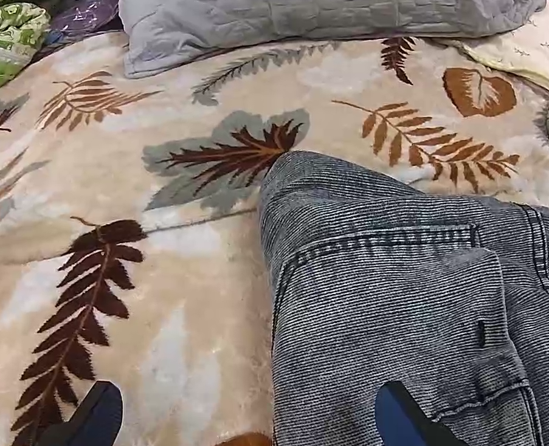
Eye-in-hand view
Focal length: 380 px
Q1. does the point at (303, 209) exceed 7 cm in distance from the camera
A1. Yes.

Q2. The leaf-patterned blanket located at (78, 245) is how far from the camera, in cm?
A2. Roughly 23.1 cm.

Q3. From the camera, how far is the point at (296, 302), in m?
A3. Roughly 0.150 m.

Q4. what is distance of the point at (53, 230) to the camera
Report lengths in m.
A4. Roughly 0.242 m.

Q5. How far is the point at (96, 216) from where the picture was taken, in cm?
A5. Roughly 25.3 cm.

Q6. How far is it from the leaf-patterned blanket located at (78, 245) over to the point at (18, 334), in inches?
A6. Roughly 2.9 in.

